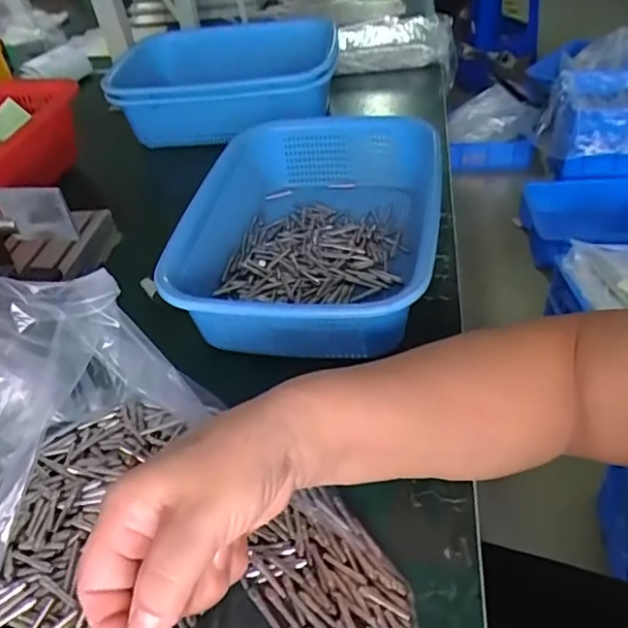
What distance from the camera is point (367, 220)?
1.843 ft

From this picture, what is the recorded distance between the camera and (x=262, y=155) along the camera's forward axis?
610 millimetres

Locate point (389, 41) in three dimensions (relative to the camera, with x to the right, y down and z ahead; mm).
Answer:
(120, -435, 913)

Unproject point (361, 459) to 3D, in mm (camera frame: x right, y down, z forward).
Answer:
(26, 80, 314)

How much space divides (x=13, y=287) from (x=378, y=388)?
0.238 meters

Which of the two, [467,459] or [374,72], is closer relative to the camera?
[467,459]

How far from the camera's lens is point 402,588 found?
31.0 cm

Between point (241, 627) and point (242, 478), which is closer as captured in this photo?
point (242, 478)

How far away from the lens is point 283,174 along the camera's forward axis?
0.626 metres

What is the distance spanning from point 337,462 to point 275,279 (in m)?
0.230

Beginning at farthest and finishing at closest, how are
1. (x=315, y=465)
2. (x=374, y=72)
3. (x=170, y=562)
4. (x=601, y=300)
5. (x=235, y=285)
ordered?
1. (x=601, y=300)
2. (x=374, y=72)
3. (x=235, y=285)
4. (x=315, y=465)
5. (x=170, y=562)

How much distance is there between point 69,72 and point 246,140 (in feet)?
1.783

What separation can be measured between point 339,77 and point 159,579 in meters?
0.792

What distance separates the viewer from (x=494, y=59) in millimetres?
1895

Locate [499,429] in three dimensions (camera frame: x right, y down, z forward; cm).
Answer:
(10.5, 6.6, 32.4)

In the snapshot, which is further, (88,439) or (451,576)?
(88,439)

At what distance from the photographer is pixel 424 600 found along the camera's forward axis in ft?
1.013

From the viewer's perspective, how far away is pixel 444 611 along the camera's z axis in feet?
0.997

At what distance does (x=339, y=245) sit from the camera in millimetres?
532

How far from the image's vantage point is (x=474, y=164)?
228.9cm

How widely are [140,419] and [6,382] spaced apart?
0.097 meters

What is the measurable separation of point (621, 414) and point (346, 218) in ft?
1.081

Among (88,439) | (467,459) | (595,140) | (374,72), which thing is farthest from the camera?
(595,140)
